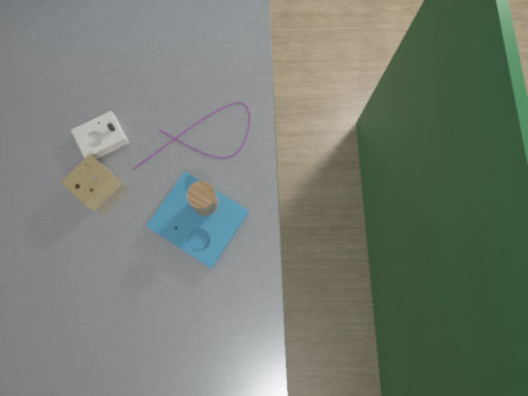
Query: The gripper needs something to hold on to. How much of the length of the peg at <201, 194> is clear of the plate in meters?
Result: Approximately 0.064 m.
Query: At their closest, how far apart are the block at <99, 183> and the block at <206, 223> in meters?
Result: Approximately 0.091 m.
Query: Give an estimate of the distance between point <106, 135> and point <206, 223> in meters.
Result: Approximately 0.251 m.
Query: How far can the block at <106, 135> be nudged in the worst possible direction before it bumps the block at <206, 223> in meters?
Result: Approximately 0.128 m.
